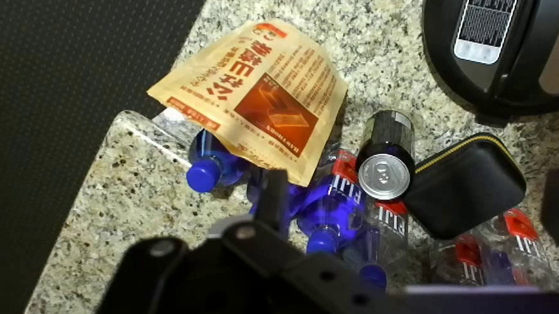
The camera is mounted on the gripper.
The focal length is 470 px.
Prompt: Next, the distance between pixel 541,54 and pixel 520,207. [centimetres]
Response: Best guess: 24 cm.

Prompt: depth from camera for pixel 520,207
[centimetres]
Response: 60 cm or so.

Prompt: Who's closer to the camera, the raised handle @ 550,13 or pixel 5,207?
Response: the raised handle @ 550,13

